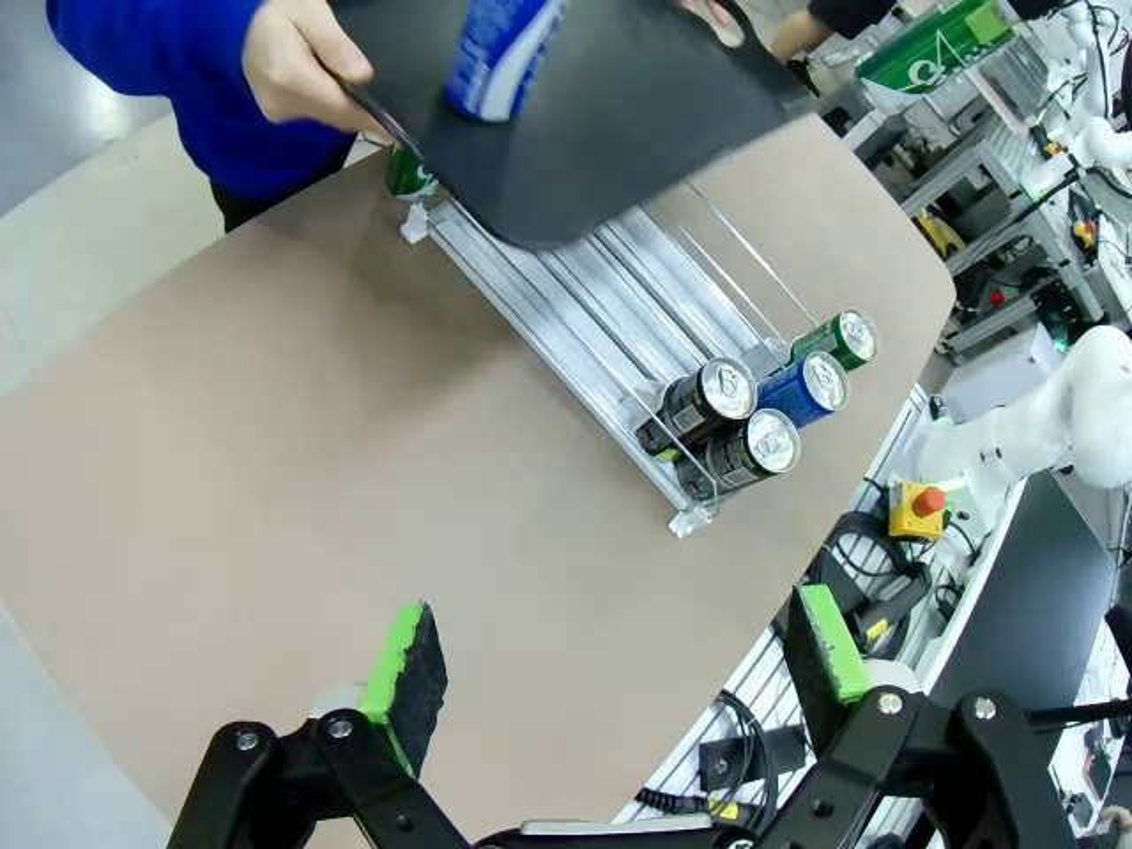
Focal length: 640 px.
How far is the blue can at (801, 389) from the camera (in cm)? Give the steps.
True size ≈ 5.0 cm
Opposite edges: (788, 366), (819, 418)
Apparent size = sqrt((819 - 788)^2 + (418 - 366)^2) = 61 px
Depth = focal length * true size / apparent size = 640 * 5.0 / 61 = 52.5 cm
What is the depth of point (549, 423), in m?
0.555
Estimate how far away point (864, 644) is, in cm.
73.2
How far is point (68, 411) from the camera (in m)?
0.406
